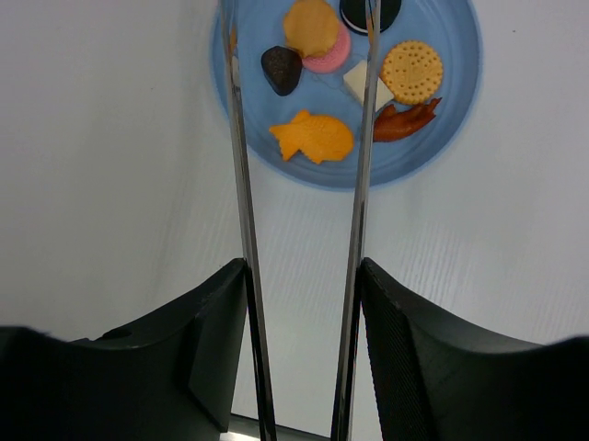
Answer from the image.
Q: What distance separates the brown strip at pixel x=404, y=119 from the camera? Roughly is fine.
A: Close to 269 millimetres.
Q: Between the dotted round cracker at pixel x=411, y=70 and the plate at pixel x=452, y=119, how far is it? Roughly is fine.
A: Around 49 millimetres, point to point.
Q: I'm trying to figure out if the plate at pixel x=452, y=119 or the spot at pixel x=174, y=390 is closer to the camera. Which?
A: Going with the spot at pixel x=174, y=390.
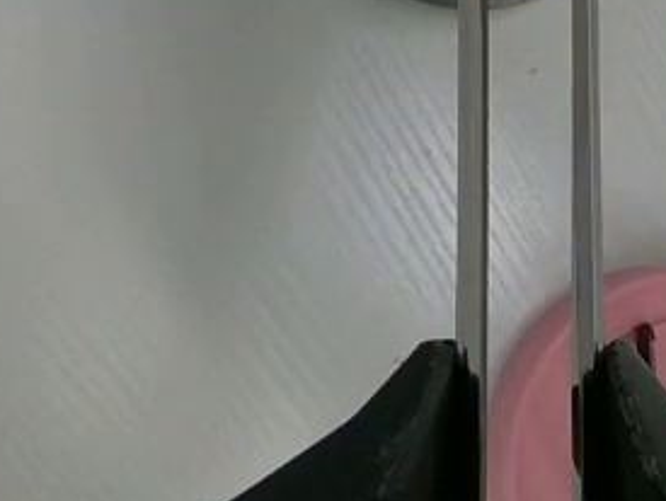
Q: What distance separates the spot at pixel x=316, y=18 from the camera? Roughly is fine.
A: Close to 286 millimetres.
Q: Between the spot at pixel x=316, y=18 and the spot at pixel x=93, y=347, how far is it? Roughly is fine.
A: Around 113 millimetres, point to point.
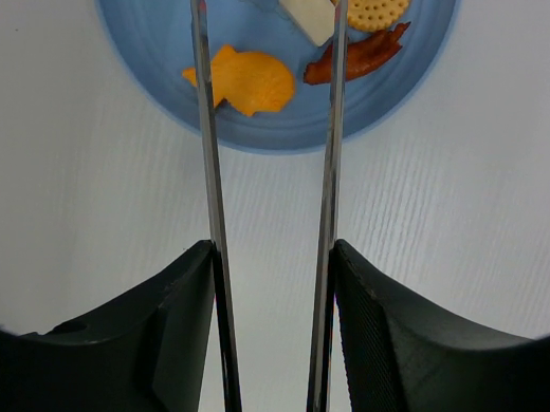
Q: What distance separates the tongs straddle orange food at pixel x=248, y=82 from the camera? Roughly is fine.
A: Close to 230 millimetres.
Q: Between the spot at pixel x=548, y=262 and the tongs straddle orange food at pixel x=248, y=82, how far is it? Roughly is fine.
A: Around 236 millimetres, point to point.
